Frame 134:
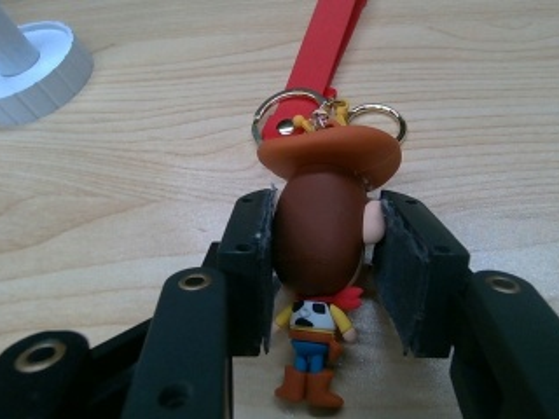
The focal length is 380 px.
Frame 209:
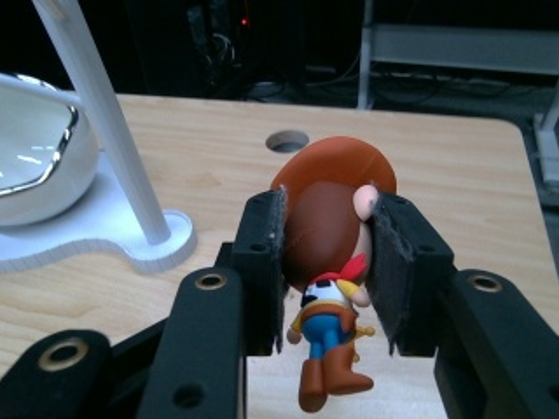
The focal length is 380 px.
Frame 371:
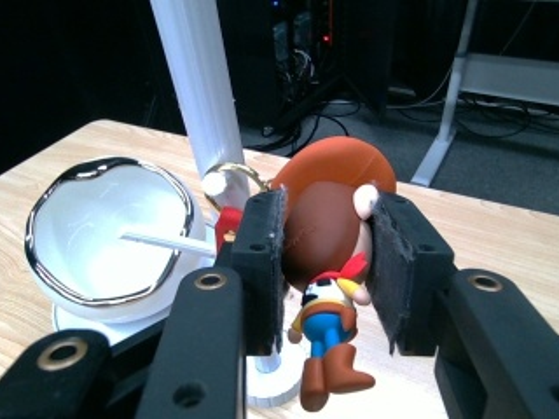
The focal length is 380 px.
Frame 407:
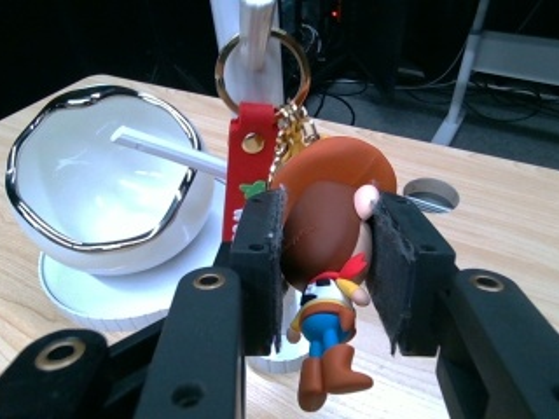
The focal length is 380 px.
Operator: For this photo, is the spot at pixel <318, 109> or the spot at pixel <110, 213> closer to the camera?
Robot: The spot at pixel <110, 213>.
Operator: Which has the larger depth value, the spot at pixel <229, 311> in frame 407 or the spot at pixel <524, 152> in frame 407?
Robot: The spot at pixel <524, 152> in frame 407.
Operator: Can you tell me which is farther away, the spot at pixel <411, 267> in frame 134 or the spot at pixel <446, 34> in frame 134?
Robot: The spot at pixel <446, 34> in frame 134.
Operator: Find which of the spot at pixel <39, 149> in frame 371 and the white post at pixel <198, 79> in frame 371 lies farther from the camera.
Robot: The spot at pixel <39, 149> in frame 371.
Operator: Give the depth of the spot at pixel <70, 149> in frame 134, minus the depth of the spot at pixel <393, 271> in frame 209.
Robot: 0.082 m.
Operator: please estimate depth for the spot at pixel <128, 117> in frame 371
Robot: About 1.465 m.
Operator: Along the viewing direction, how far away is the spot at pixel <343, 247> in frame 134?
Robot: About 0.084 m.
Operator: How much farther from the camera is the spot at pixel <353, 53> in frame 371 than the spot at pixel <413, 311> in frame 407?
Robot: 1.633 m.
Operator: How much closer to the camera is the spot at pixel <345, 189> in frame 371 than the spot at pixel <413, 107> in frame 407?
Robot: 1.567 m.
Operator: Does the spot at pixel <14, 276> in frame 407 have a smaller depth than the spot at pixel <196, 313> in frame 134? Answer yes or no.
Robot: No.
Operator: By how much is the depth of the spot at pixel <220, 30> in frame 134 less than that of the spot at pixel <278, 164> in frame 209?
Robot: 0.212 m.
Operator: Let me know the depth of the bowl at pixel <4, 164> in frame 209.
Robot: About 0.369 m.
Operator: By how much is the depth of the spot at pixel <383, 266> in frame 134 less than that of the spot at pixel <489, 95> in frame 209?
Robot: 1.645 m.
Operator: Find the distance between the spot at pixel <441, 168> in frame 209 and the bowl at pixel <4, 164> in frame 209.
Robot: About 0.422 m.
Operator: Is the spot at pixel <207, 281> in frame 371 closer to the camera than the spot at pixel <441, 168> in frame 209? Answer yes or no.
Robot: Yes.
